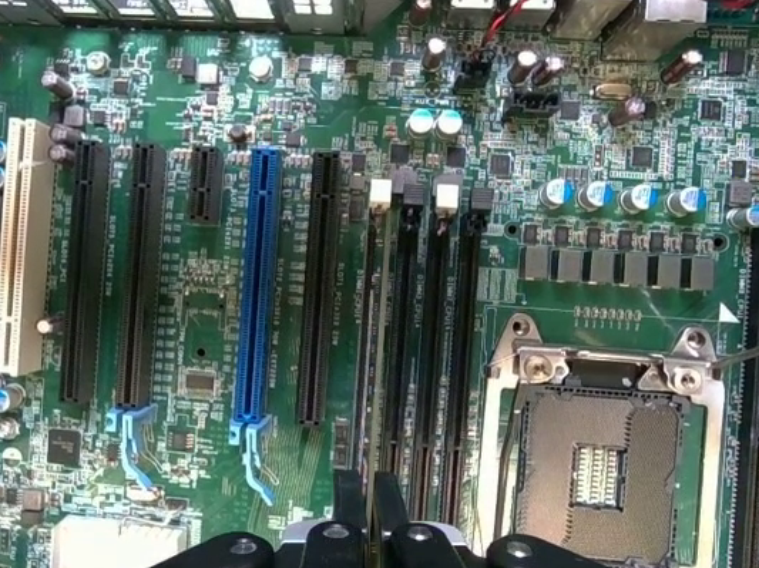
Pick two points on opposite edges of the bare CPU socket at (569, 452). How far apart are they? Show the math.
Actual span: about 7.6 cm
Opposite edges: (485, 445), (719, 467)
Apparent span = sqrt((719 - 485)^2 + (467 - 445)^2) = 235 px
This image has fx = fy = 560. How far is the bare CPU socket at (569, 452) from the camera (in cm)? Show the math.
Distance = focal length * actual span / apparent span = 560 * 7.6 / 235 = 18.1 cm
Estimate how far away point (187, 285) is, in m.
0.196
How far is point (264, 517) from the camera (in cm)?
19.3
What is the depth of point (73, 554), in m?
0.191
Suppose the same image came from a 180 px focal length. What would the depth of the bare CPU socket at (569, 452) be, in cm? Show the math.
Distance = focal length * actual span / apparent span = 180 * 7.6 / 235 = 5.8 cm
